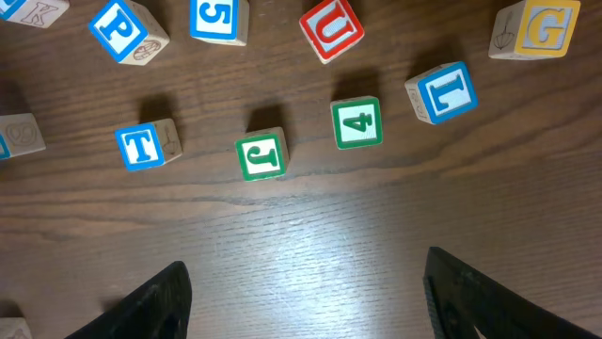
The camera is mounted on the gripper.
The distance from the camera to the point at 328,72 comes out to 218 mm.
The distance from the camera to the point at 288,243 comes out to 257 mm.
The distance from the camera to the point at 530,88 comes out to 211 mm.
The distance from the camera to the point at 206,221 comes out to 257 mm.
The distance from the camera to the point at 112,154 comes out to 247 mm.
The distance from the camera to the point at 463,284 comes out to 72 mm.
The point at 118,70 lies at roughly 228 mm from the camera.
